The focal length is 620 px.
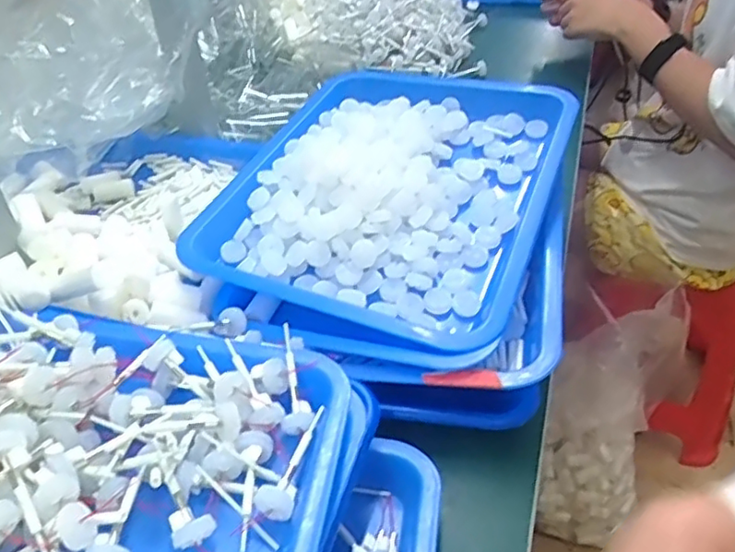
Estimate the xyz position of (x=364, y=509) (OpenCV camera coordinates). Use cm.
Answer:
(-0.2, 14.5, 38.9)

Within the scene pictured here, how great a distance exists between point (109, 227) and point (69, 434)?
31.8 centimetres

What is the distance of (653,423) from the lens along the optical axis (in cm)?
125.9

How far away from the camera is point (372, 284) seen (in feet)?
1.572

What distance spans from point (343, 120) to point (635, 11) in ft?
1.423

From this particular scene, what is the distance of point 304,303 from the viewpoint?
17.50 inches

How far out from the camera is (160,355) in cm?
37.8

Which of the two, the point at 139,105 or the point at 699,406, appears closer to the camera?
the point at 139,105

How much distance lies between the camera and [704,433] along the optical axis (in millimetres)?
1271

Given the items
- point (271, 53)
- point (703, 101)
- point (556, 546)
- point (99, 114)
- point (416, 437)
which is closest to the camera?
point (416, 437)

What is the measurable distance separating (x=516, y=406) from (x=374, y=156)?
24.2 centimetres

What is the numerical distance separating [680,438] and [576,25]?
0.850m

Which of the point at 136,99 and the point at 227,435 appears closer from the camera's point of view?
the point at 227,435

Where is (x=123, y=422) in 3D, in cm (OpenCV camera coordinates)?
(-13.7, 8.2, 35.0)

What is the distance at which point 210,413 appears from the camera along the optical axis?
349 millimetres

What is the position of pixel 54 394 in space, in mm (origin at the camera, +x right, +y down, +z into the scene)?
(-166, 63, 332)

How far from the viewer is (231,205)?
0.526m

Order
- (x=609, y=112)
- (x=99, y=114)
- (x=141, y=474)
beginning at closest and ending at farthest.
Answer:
(x=141, y=474)
(x=99, y=114)
(x=609, y=112)

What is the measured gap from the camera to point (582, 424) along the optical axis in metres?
1.050

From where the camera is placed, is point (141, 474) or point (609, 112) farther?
point (609, 112)

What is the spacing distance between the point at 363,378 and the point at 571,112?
0.310 metres

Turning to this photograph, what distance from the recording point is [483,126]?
0.603 metres

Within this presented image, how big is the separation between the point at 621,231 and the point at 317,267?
655 millimetres
